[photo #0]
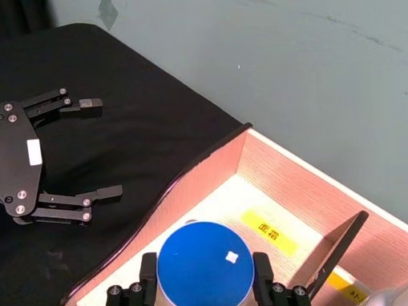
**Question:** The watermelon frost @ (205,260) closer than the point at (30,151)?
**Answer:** Yes

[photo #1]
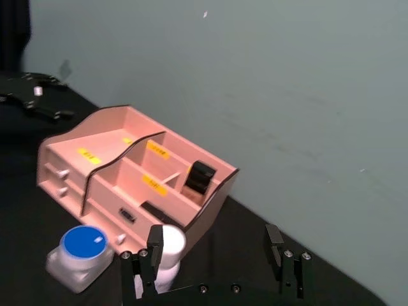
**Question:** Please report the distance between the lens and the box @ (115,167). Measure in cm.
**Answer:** 41.4 cm

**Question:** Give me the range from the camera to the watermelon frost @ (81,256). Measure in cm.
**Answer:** 29.7 cm

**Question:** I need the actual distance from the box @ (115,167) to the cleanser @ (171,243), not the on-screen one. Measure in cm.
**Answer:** 21.3 cm

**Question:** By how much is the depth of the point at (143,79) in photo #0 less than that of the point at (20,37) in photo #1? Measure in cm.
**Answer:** 38.0 cm

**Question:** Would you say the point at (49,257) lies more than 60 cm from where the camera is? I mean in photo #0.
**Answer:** No

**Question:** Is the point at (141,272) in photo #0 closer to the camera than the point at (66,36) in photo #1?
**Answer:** Yes

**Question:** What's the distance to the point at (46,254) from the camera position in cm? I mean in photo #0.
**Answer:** 30.7 cm

